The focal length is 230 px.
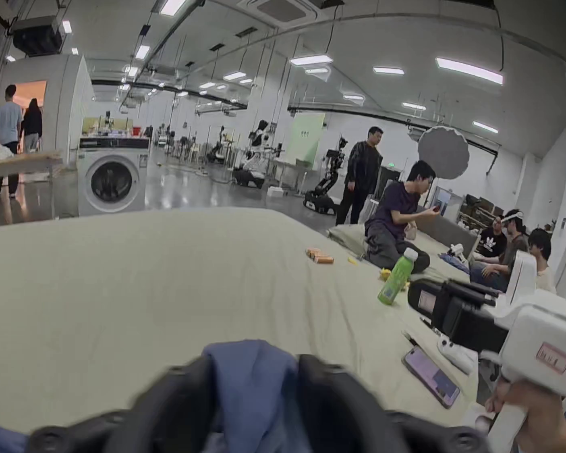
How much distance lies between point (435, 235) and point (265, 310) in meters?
3.333

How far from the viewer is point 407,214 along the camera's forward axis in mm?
1618

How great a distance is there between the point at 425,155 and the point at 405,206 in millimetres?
2023

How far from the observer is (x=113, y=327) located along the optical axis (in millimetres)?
280

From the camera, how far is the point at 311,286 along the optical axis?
0.596 meters

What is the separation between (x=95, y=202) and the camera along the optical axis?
4.649ft

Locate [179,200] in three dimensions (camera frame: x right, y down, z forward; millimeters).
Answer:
(-1511, -421, 3117)

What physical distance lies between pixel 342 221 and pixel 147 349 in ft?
10.678

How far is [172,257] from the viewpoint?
0.543 meters

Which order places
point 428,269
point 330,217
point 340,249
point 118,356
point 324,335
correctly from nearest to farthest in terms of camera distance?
point 118,356, point 324,335, point 340,249, point 428,269, point 330,217

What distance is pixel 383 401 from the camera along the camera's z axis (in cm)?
28.8

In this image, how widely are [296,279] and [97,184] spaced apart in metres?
1.816

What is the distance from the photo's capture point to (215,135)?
7.542 meters

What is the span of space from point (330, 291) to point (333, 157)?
4.023 m

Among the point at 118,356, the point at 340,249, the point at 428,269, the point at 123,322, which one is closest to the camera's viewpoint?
the point at 118,356

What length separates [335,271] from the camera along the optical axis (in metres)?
0.735

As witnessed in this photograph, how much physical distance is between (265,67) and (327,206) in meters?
5.182

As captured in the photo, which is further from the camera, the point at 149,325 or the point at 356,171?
the point at 356,171

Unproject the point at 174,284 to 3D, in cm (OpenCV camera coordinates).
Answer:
(-23.2, 12.2, 44.1)

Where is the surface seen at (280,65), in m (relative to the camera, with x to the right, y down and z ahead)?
(0.086, -5.229, 6.275)

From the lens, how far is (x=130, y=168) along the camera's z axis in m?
1.542

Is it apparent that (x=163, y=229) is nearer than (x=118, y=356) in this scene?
No

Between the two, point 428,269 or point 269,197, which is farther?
point 269,197
